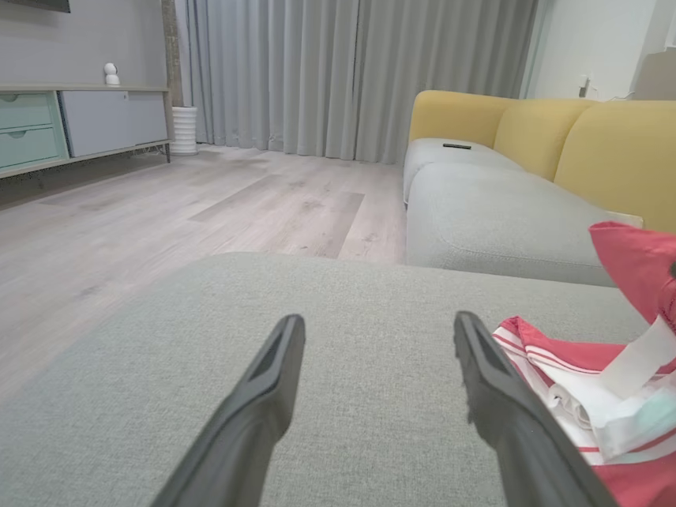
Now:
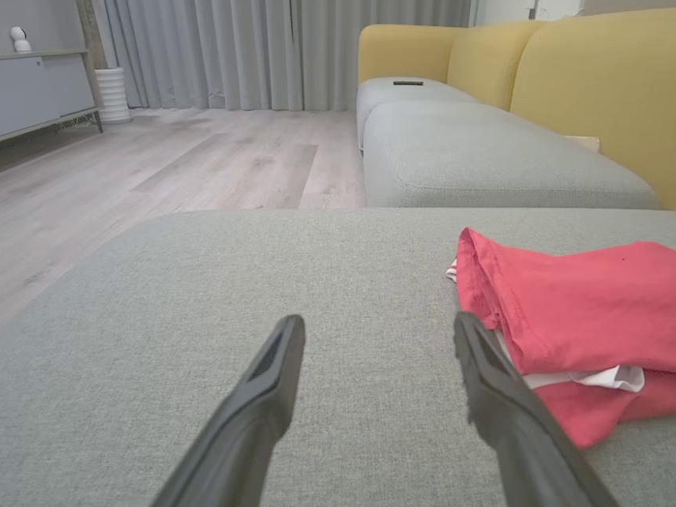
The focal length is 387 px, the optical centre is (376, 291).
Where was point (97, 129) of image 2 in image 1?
[165, 159]
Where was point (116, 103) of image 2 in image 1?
[186, 138]
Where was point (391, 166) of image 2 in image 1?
[436, 226]
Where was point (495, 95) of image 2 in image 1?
[541, 165]
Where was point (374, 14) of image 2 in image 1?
[431, 78]
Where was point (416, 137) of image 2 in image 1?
[462, 200]
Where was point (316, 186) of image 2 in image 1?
[359, 233]
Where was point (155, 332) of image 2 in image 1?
[216, 366]
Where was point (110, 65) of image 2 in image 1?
[185, 103]
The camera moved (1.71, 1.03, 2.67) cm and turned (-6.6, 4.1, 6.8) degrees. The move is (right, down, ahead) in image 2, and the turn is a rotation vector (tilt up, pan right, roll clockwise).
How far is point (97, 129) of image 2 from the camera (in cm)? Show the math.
In image 1: (165, 159)
Lens distortion: too large to triangulate
Depth ≈ 265.1 cm
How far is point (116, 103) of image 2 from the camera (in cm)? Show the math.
In image 1: (186, 138)
Lens distortion: too large to triangulate
Depth ≈ 278.8 cm
